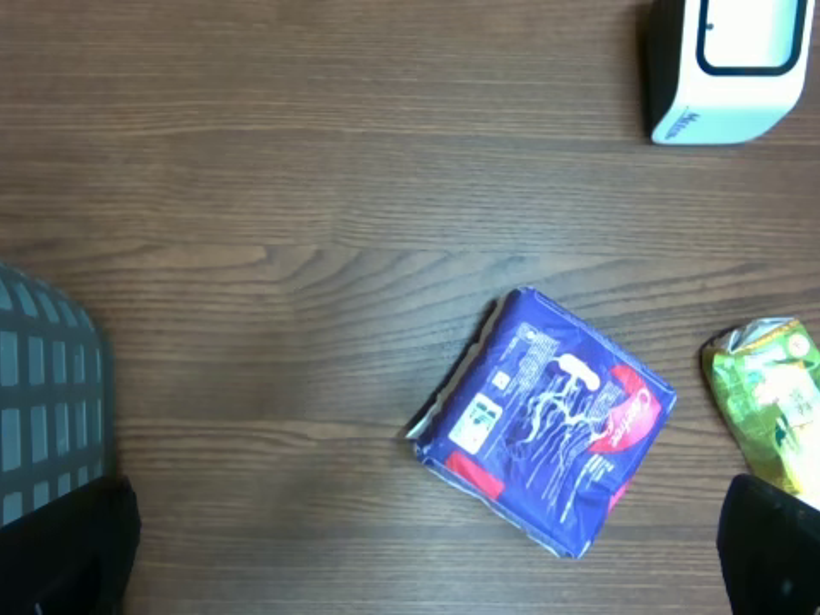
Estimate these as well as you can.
How far am I from the yellow-green packet at 764,364, measured at the fingertips?
A) 7.6 in B) 14.5 in
B) 14.5 in
Could you tell me how far to the left or right the purple packet at 537,429 is from the fingers?
A) right by 2.8 in B) left by 2.8 in
A) right by 2.8 in
how far forward must the claw go to be level with the purple packet at 537,429
A) 7.9 in B) 3.7 in
A) 7.9 in
